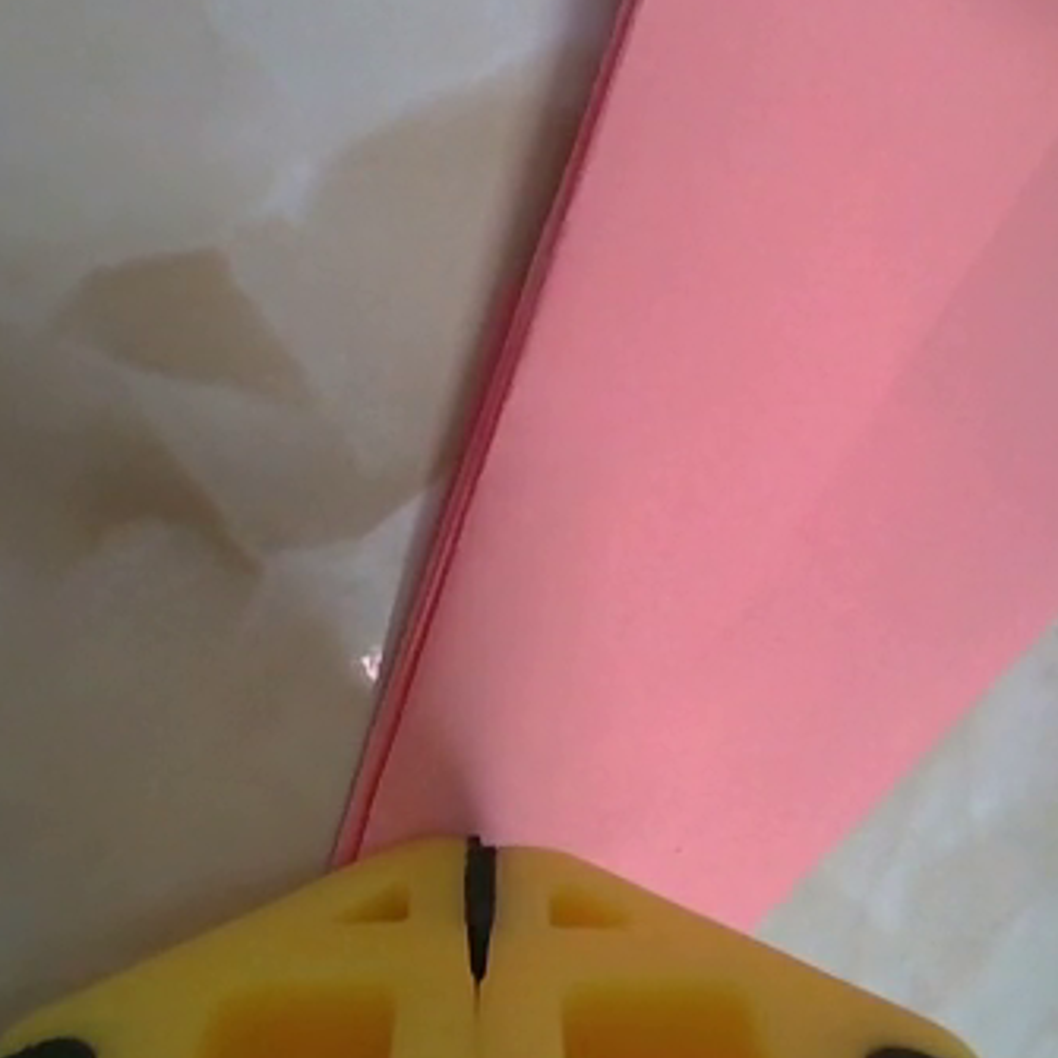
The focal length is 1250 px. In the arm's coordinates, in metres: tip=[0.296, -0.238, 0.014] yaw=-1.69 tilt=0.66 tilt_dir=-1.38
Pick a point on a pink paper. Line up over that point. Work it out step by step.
Pink paper: pixel (863, 352)
Where the gripper would land: (459, 896)
Offset right in the picture ≈ 0.042 m
Offset up in the picture ≈ 0.038 m
Picture right, in the arm's axes = (cos(yaw), sin(yaw)) = (cos(-1.69), sin(-1.69)) = (-0.119, -0.993)
Picture up, in the arm's axes = (-sin(yaw), cos(yaw)) = (0.993, -0.119)
Move = offset right · picture right + offset up · picture up = 0.042 · (-0.119, -0.993) + 0.038 · (0.993, -0.119) = (0.033, -0.046) m
Target = tip + move = (0.296, -0.238) + (0.033, -0.046) = (0.329, -0.284) m
Distance to move = √(0.033² + (-0.046)²) = 0.057 m
Lined up to begin with (within 0.02 m)? 0.057 ≥ 0.02, so no
